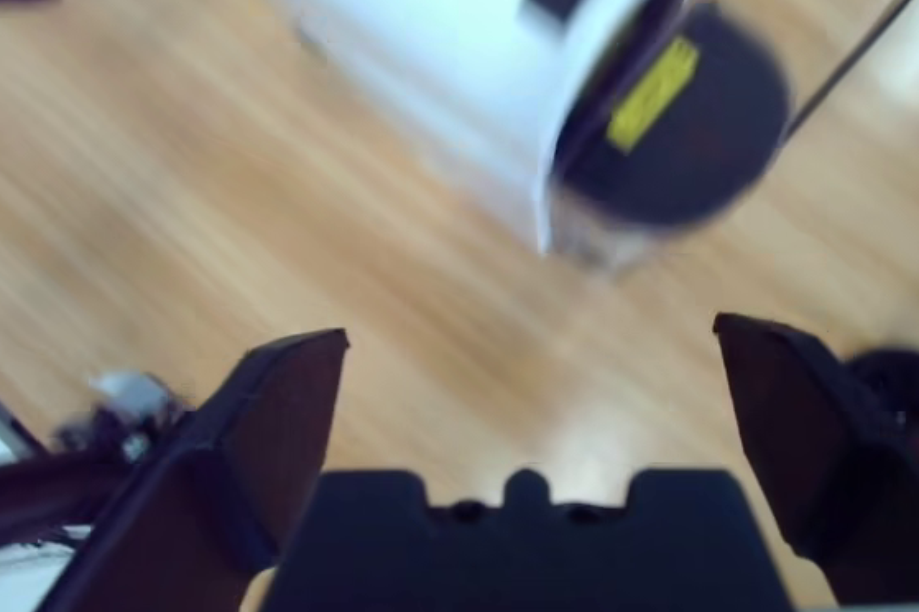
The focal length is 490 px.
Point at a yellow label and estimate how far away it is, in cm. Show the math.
Position in the image: (651, 92)
Edges: (613, 142), (694, 45)
Span in the image = √((694 − 613)² + (142 − 45)²) = 126 px
True span ≈ 5.3 cm
Distance from the camera = focal length × true span ÷ span in the image = 490 × 5.3 ÷ 126 = 20.6 cm
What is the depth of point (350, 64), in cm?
26.7
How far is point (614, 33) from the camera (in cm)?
17.5
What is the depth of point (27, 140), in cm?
39.3
